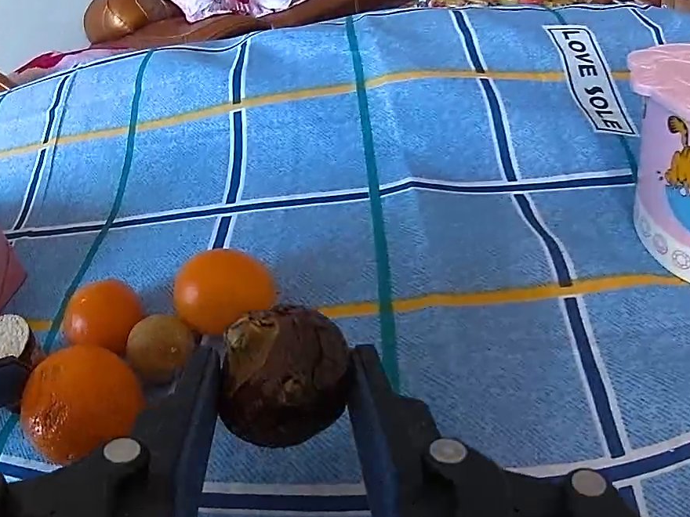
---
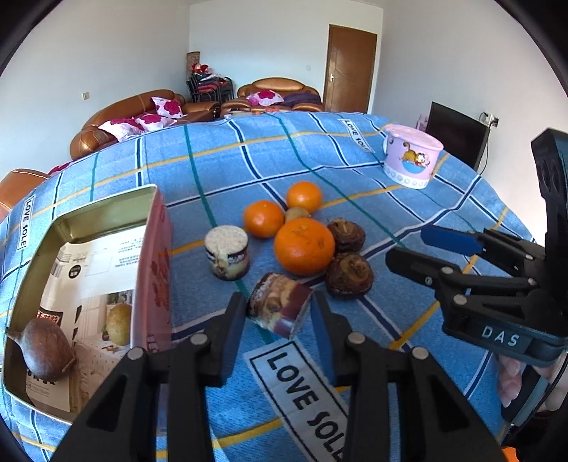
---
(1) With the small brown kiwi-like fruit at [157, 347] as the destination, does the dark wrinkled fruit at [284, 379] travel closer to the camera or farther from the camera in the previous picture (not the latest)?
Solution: farther
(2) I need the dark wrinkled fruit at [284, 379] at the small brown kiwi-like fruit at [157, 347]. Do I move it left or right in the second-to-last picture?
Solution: left
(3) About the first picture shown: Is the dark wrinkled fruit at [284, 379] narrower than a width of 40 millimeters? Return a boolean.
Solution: true
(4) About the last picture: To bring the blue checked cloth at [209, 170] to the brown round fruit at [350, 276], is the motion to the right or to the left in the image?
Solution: right
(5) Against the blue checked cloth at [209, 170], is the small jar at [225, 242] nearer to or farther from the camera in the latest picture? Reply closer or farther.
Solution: closer
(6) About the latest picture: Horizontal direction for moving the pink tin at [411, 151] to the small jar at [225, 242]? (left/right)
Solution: left
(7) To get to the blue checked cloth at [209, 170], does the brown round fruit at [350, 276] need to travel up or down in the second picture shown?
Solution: up
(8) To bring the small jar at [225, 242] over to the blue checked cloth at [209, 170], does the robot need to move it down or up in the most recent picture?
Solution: up
